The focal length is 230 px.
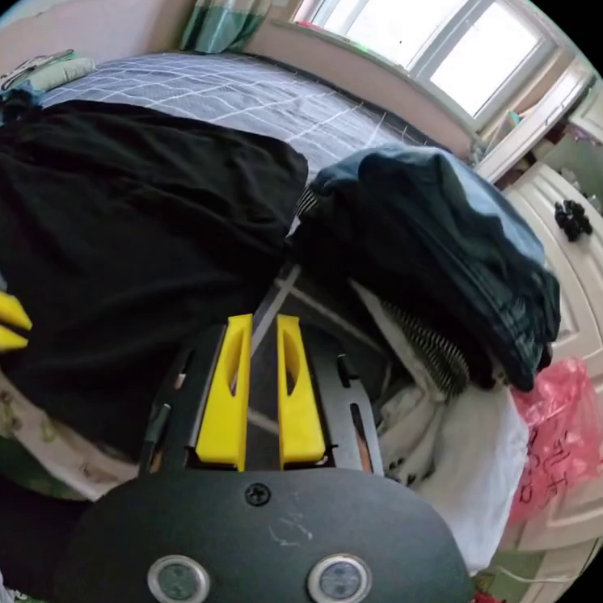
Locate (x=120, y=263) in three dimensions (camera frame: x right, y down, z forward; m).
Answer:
(-0.221, -0.052, 0.221)

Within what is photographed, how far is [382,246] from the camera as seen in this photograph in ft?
0.69

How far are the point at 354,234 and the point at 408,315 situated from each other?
11.6cm

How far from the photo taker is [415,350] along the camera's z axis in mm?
275

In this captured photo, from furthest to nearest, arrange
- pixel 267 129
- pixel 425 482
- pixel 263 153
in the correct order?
1. pixel 267 129
2. pixel 263 153
3. pixel 425 482

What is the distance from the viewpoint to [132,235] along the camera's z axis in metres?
0.24

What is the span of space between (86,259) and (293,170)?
0.42m

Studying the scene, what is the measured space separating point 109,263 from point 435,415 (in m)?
0.46

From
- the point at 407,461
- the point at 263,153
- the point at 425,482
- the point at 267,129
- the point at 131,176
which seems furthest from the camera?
the point at 267,129

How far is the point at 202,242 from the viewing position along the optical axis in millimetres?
282

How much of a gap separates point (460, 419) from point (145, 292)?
0.40 meters

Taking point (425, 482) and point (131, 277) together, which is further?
point (131, 277)

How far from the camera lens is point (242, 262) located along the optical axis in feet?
0.97

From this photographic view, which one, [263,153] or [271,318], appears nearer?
[271,318]

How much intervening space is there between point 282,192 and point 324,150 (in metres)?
0.32

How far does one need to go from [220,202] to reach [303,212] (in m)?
0.14

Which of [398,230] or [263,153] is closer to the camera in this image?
[398,230]

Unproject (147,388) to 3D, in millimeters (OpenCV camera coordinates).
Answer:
(-153, 85, 181)

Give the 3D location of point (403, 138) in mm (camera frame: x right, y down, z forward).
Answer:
(735, -1135, 1290)

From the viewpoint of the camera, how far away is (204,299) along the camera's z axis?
0.25 m

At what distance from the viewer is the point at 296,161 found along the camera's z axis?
0.47 m

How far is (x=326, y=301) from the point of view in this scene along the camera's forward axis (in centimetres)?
33.6

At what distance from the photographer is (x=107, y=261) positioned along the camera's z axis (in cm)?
21.5
